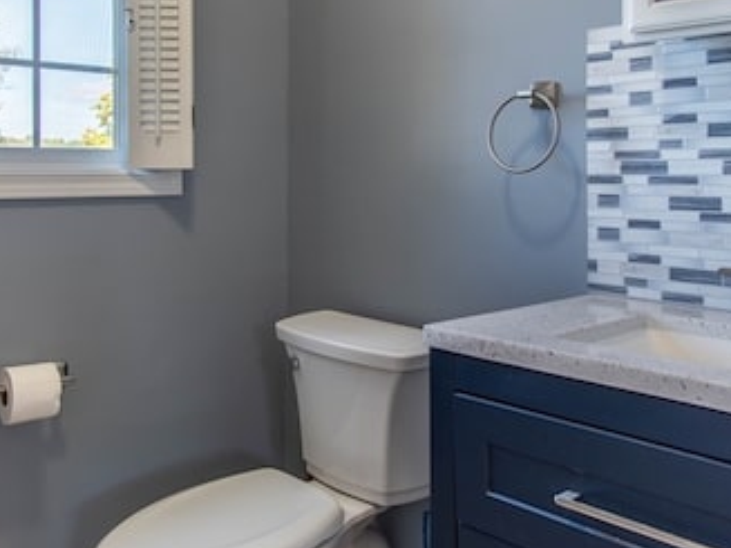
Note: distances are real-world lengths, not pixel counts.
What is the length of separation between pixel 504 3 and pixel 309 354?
0.88 metres

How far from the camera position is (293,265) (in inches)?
85.1

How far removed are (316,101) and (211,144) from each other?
12.3 inches

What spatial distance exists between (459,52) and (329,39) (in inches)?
18.7

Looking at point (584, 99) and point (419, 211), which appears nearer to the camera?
point (584, 99)

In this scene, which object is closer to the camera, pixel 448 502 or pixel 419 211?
pixel 448 502

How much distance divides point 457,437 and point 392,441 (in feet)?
1.70

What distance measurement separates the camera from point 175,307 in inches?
76.8

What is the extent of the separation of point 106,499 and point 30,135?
0.90m

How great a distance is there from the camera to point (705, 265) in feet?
4.29

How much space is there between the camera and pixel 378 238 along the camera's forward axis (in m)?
1.87

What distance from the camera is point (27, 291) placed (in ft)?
5.57

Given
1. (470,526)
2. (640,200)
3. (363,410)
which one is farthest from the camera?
(363,410)

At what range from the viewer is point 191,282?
6.48 ft

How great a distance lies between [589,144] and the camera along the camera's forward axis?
1.43 m

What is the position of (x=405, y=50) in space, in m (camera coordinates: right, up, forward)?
(0.10, 0.54, 1.76)

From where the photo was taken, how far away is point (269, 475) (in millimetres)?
1761

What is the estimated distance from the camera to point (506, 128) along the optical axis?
1.56 metres

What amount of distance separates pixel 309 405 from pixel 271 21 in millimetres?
1076

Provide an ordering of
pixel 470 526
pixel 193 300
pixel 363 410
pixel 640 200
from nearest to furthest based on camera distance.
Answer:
pixel 470 526
pixel 640 200
pixel 363 410
pixel 193 300

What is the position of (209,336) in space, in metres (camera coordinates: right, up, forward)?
(-0.42, -0.16, 2.03)

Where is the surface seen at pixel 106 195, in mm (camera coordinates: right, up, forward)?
(-631, 192, 1791)
